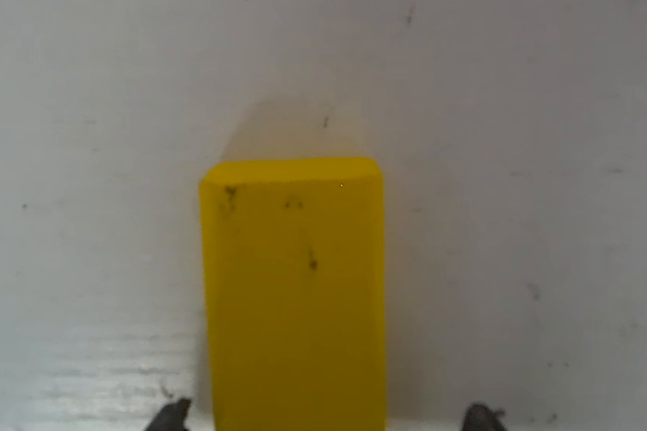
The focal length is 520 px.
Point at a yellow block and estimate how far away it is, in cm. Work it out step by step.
Position in the image: (293, 216)
Edges: (212, 384), (384, 380)
Size in the image = √((384 − 212)² + (384 − 380)²) = 172 px
Actual size ≈ 3.0 cm
Distance = focal length × actual size / size in the image = 520 × 3.0 / 172 = 9.1 cm
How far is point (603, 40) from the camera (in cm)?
9.1
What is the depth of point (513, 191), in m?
0.096
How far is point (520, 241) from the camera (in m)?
0.098
